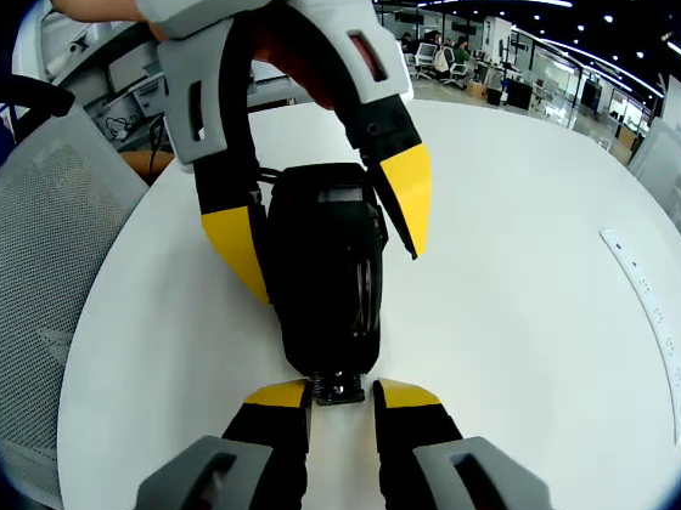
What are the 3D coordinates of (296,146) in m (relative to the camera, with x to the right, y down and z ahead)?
(-0.058, -0.143, 0.316)

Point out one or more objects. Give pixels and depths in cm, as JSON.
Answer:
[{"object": "tape measure", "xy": [325, 267], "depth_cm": 8.8}, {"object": "small metal hook", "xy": [337, 387], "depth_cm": 10.7}]

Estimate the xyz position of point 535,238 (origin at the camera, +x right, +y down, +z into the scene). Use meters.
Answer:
(0.179, -0.016, 0.188)

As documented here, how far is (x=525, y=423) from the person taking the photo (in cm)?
9.4

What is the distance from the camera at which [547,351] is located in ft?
0.397

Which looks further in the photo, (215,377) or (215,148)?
(215,377)

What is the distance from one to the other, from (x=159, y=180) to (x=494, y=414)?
1.477ft

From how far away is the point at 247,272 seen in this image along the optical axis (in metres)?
0.104

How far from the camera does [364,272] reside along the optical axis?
8.9 centimetres

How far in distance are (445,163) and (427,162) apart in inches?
8.26

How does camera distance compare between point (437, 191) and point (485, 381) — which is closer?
point (485, 381)

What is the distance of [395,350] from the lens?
0.443 ft

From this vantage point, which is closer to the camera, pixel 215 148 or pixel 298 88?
pixel 215 148

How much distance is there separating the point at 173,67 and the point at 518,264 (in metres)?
0.247

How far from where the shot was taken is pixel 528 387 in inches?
4.27

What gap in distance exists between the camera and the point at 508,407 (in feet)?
0.340

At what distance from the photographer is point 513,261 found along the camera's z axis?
172 millimetres

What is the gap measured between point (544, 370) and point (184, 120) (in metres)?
0.231
